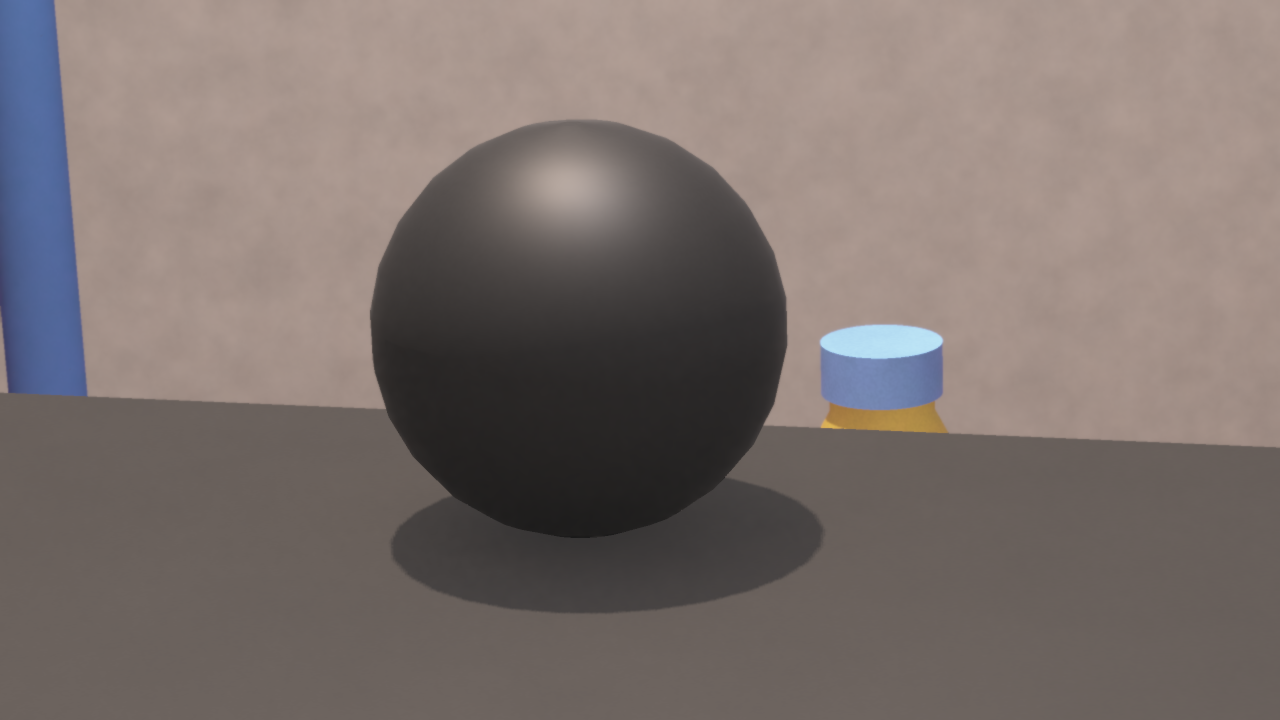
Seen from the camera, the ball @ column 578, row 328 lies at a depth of 49 centimeters.
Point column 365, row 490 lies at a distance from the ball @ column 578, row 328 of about 8 centimeters.
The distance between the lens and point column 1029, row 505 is 54 centimeters.
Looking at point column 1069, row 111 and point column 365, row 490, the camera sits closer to point column 365, row 490.
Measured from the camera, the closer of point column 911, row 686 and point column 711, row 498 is point column 911, row 686.
